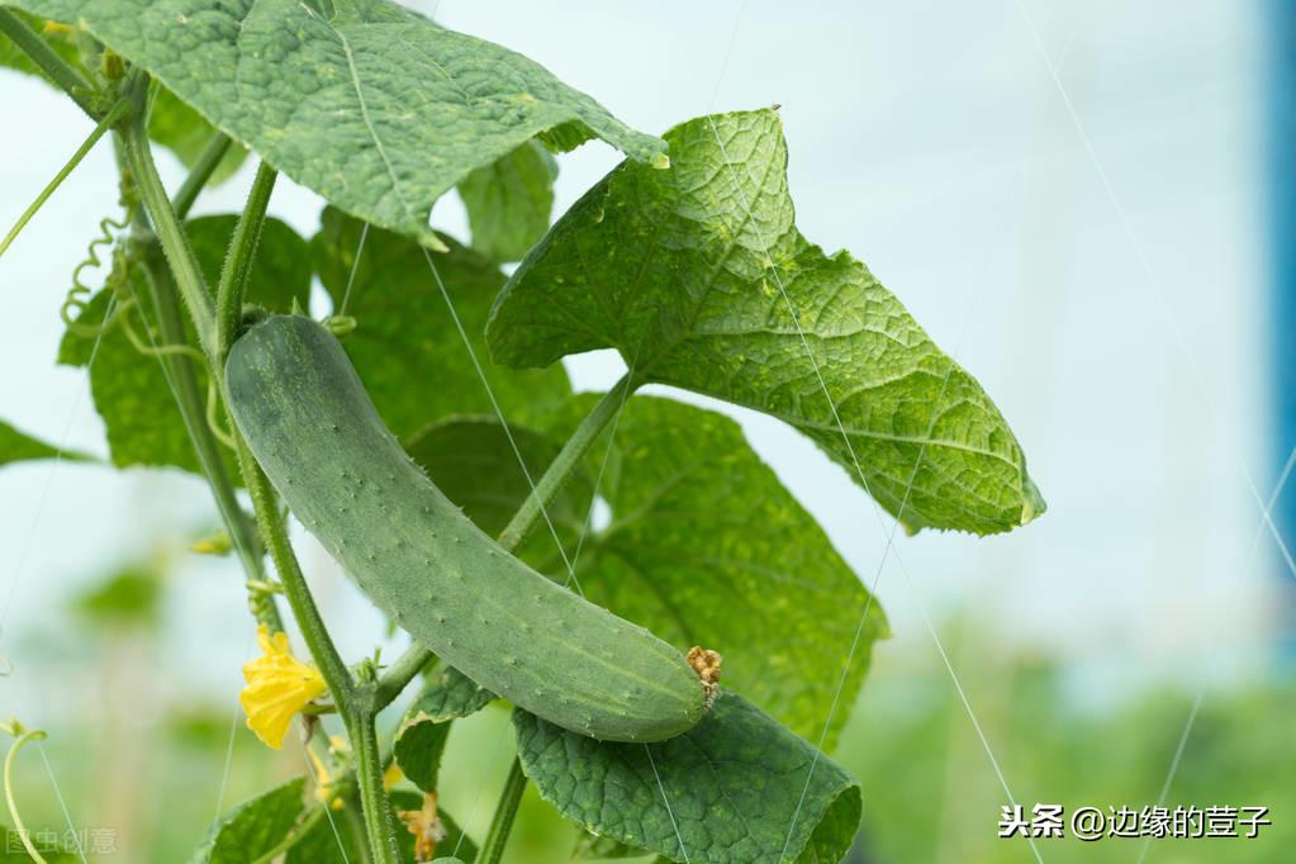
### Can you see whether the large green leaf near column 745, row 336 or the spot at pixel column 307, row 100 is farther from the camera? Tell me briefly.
The farther one is the large green leaf near column 745, row 336.

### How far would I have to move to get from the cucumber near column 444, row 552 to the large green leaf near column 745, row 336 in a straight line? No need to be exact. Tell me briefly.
About 4 inches apart.

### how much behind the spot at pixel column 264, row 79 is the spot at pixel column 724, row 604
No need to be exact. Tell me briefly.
By about 11 inches.

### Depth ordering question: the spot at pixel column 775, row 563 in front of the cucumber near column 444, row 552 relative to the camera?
No.

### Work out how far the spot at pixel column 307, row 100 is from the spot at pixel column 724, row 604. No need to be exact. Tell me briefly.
Roughly 13 inches.

